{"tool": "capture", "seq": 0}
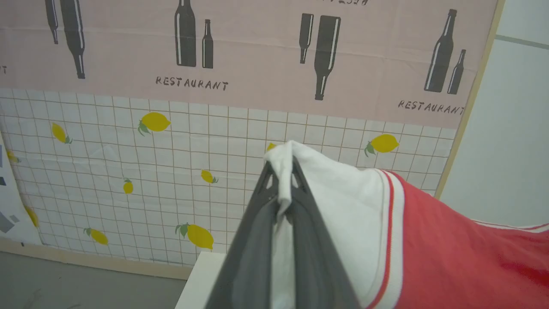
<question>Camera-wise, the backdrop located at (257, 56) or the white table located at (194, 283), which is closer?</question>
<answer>backdrop</answer>
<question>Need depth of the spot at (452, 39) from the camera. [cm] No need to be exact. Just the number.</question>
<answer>46</answer>
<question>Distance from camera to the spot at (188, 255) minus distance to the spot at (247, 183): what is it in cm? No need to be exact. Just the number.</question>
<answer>9</answer>
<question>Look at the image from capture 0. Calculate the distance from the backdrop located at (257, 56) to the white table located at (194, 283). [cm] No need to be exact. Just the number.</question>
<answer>62</answer>
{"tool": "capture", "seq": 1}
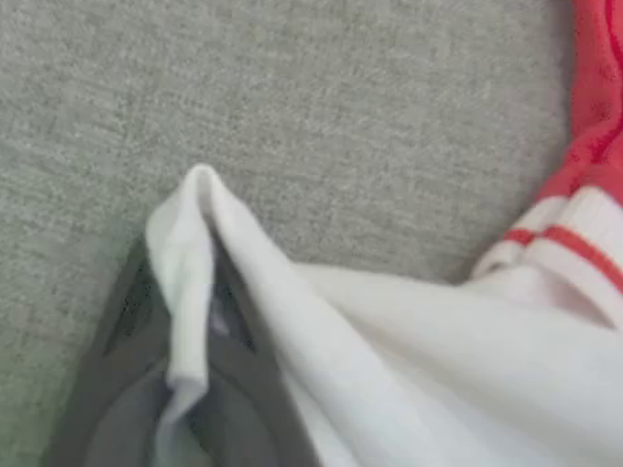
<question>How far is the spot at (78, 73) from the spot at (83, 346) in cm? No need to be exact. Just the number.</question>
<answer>4</answer>
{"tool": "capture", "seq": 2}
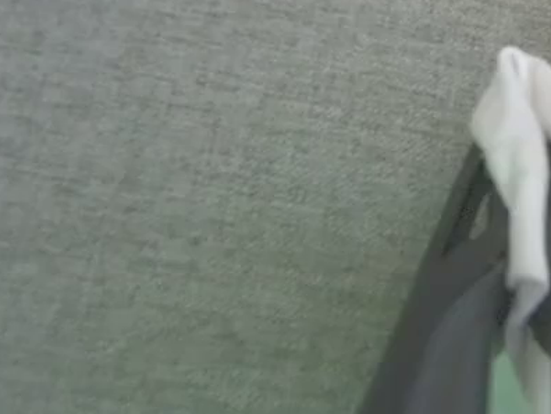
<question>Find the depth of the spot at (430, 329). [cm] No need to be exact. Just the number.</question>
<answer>7</answer>
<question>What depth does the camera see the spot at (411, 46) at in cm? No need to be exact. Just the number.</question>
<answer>12</answer>
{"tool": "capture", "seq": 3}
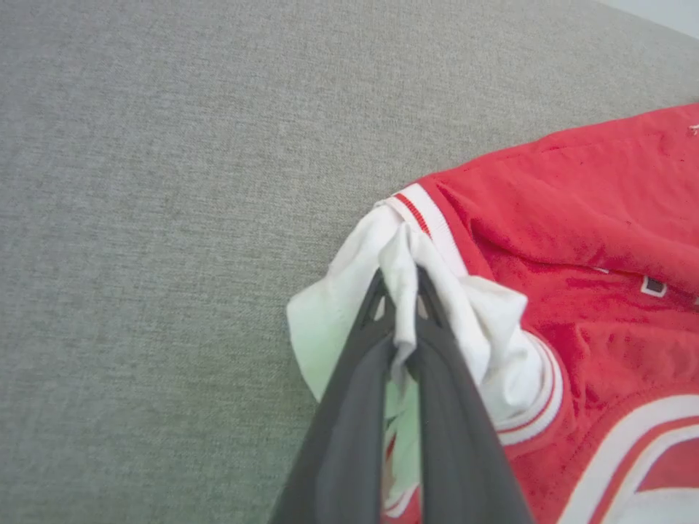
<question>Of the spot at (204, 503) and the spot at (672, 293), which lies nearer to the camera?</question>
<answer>spot at (204, 503)</answer>
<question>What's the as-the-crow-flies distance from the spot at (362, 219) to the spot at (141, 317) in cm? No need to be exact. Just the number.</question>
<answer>8</answer>
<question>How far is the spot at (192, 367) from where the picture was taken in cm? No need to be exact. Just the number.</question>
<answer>12</answer>
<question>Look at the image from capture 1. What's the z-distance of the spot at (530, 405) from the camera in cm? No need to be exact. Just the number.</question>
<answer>10</answer>
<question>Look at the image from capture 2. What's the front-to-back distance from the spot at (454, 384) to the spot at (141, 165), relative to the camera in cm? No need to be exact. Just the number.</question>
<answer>5</answer>
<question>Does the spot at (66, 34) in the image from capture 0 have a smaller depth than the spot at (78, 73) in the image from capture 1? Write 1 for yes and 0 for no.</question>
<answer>0</answer>
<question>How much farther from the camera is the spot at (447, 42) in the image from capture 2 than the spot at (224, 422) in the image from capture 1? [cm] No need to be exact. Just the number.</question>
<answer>5</answer>
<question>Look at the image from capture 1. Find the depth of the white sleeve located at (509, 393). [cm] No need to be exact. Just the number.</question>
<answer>10</answer>
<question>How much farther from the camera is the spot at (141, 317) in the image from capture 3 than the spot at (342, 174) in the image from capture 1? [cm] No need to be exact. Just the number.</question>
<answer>2</answer>
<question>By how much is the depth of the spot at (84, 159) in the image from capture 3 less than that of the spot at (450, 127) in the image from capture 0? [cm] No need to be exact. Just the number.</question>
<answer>38</answer>
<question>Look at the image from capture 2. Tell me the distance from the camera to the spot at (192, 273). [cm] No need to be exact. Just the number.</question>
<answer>12</answer>
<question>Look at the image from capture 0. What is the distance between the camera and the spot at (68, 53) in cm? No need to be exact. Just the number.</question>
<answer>48</answer>
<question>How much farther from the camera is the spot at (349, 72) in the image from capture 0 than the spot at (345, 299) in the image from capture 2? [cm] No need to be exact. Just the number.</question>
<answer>37</answer>
